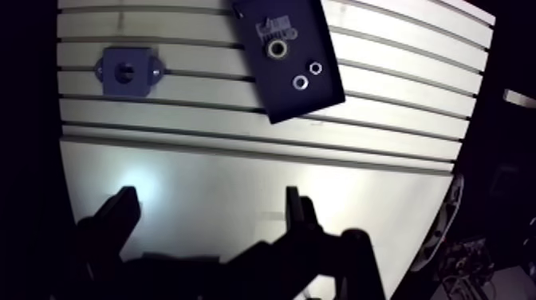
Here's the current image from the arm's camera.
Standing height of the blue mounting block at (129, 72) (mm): 27
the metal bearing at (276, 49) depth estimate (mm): 442
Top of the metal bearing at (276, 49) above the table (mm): 20
